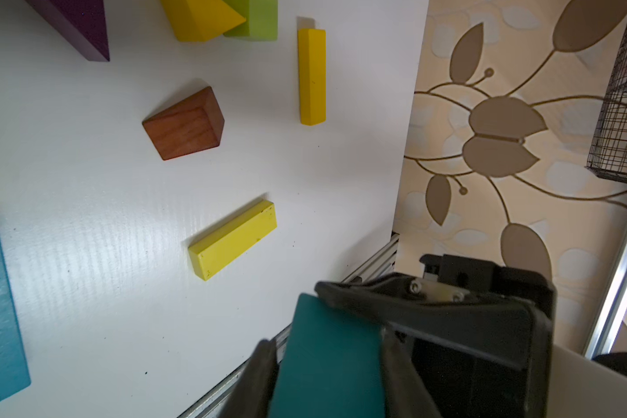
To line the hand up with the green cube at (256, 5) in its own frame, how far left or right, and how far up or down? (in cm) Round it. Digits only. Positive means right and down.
-5, -10
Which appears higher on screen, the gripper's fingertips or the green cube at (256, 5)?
the green cube at (256, 5)
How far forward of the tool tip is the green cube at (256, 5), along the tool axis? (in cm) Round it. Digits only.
18
